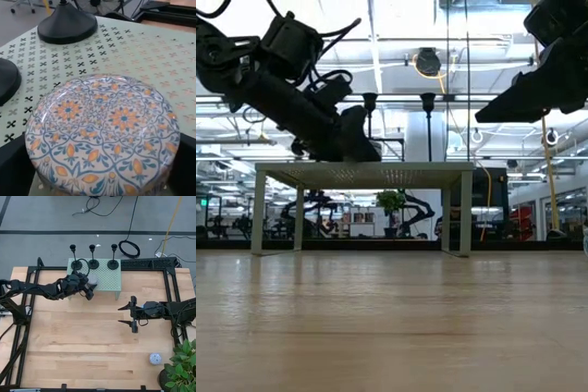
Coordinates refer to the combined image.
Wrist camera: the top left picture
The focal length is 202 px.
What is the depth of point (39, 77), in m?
0.172
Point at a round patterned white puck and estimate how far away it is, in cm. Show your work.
Position in the image: (102, 135)
Edge pixels: (26, 128), (178, 145)
Apparent span = √((178 − 26)² + (145 − 128)²) = 153 px
Physical span ≈ 6.1 cm
Depth = focal length × physical span / apparent span = 202 × 6.1 / 153 = 8.1 cm
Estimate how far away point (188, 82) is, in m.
0.146
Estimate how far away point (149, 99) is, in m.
0.089
